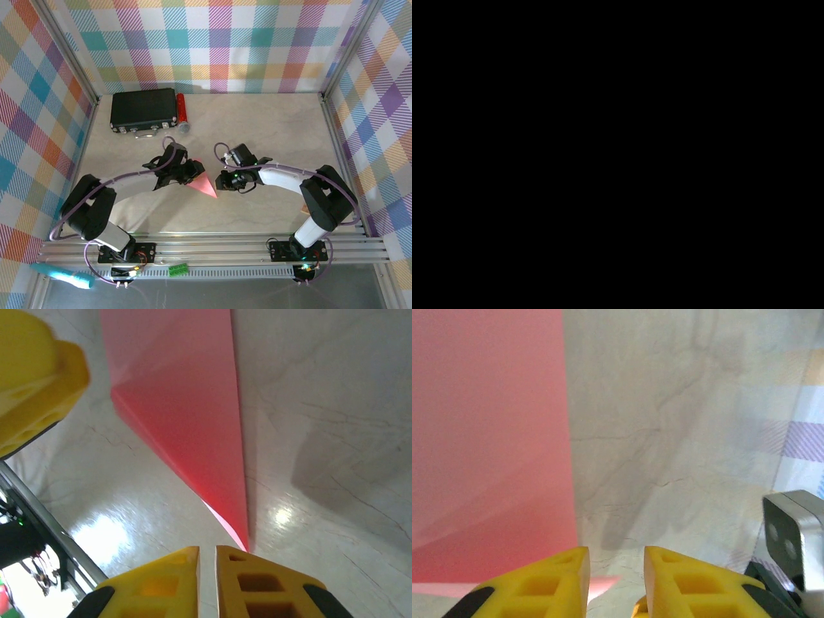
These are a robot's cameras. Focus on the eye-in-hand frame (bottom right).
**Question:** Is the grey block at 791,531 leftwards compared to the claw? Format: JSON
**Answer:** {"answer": false}

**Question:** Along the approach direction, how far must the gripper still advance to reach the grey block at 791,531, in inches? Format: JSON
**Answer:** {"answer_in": 1.3}

